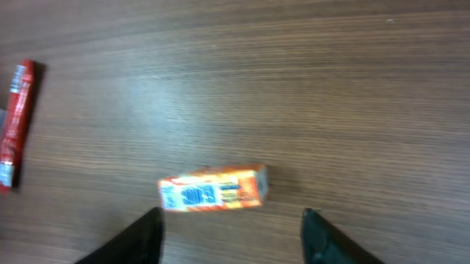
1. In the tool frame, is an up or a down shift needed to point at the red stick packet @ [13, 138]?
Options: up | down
down
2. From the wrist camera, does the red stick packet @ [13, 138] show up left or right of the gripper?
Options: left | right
left
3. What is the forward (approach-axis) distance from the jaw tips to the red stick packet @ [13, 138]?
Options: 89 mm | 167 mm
167 mm
